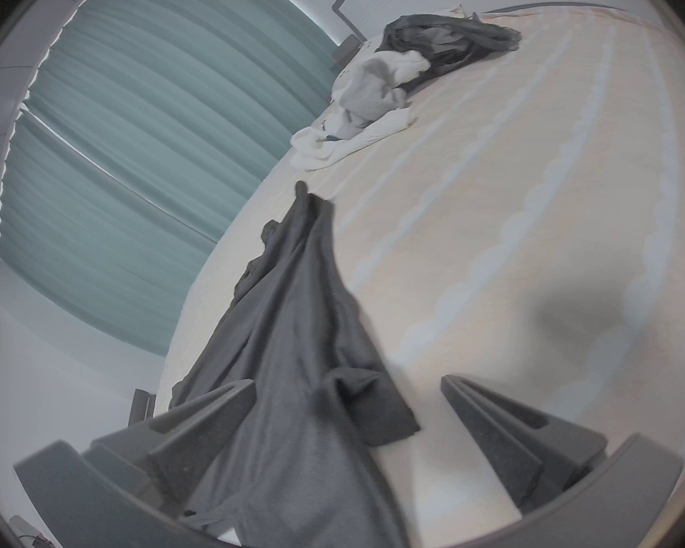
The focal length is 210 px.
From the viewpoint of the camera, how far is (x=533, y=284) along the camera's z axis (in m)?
0.081

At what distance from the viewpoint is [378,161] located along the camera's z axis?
24.7 cm

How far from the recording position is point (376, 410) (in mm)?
101

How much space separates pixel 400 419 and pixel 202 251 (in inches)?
74.02

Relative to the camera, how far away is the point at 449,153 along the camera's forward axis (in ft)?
0.546

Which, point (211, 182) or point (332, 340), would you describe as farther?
point (211, 182)

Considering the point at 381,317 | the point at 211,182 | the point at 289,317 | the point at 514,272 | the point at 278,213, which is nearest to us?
the point at 514,272

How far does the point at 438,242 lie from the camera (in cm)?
13.4

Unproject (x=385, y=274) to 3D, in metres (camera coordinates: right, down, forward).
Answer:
(0.032, 0.000, 0.154)

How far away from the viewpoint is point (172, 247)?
139.9 centimetres

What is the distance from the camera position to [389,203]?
0.191 meters

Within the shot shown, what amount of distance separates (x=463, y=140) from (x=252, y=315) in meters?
0.318

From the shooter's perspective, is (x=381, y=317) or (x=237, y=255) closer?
(x=381, y=317)

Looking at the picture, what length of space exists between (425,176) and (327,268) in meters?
0.126

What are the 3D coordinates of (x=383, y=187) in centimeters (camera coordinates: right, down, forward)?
(4.4, -9.3, 21.1)

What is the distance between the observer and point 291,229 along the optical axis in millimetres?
263

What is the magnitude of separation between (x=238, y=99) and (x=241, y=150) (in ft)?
1.169

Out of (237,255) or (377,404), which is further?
(237,255)

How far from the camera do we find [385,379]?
10.7 cm

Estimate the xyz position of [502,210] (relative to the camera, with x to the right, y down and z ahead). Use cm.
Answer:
(10.1, -4.1, 10.9)

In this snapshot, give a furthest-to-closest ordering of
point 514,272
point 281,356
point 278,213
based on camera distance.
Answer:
point 278,213 → point 281,356 → point 514,272

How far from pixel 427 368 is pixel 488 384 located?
0.108 ft

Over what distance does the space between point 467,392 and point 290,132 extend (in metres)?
1.673
